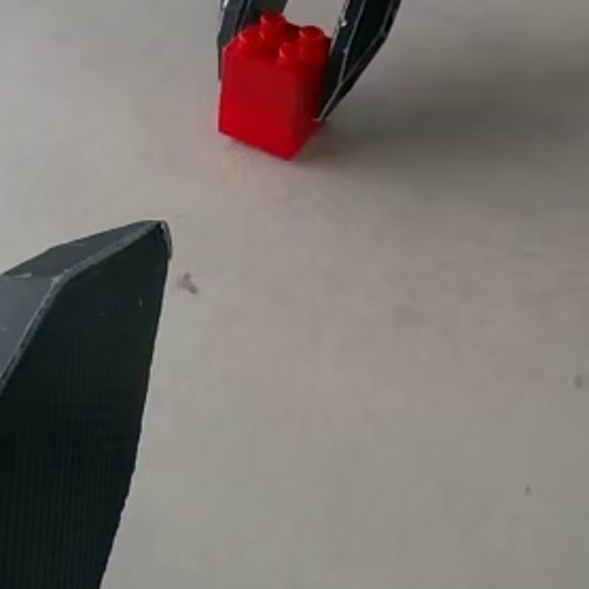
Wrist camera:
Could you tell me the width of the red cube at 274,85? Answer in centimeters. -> 3.4
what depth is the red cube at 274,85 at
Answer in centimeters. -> 28.1
